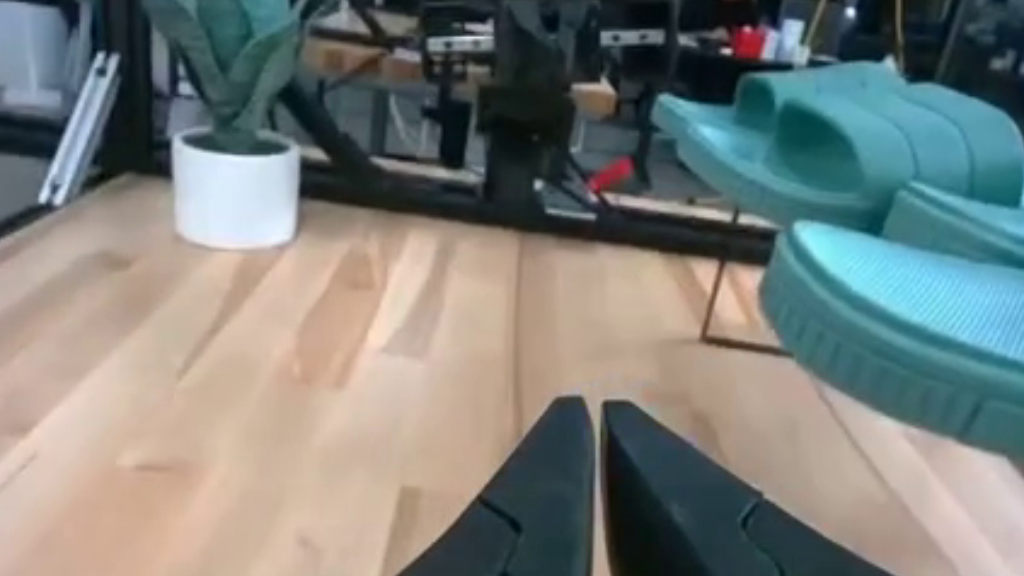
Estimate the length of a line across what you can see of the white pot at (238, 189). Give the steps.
Physical span ≈ 9.1 cm
Opposite edges: (175, 188), (298, 188)
Span in the image = 298 - 175 = 123 px
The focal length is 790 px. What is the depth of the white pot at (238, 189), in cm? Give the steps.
Distance from the camera = focal length * physical span / span in the image = 790 * 9.1 / 123 = 58.4 cm
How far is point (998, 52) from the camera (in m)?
4.225
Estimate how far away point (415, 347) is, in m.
0.513
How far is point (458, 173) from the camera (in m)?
0.846
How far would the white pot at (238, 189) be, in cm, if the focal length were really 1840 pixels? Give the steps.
Distance from the camera = focal length * physical span / span in the image = 1840 * 9.1 / 123 = 136.1 cm
